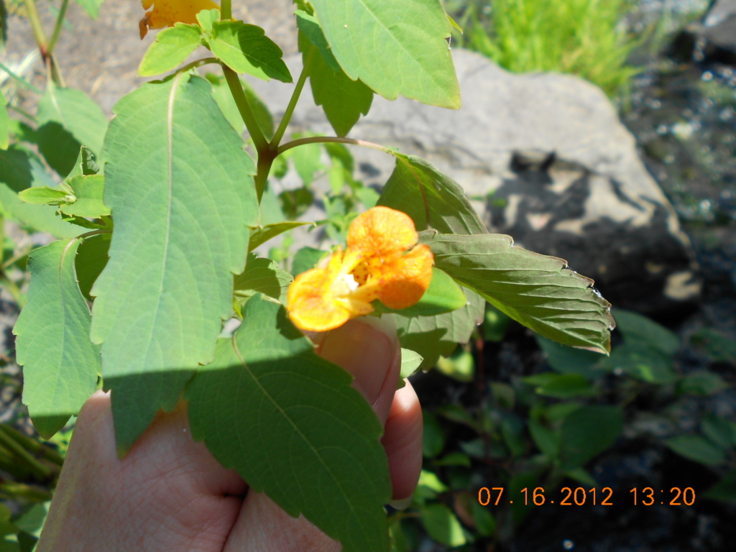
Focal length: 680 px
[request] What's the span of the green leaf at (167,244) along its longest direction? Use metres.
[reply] 0.080 metres.
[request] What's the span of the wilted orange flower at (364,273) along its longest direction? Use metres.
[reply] 0.032 metres.
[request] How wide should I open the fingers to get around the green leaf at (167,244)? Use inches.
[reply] 1.1 inches.
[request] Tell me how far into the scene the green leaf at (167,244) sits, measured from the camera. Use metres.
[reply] 0.142 metres.
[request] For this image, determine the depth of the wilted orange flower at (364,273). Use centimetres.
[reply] 15.3 centimetres.
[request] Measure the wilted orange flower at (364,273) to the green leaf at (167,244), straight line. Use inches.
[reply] 1.7 inches.
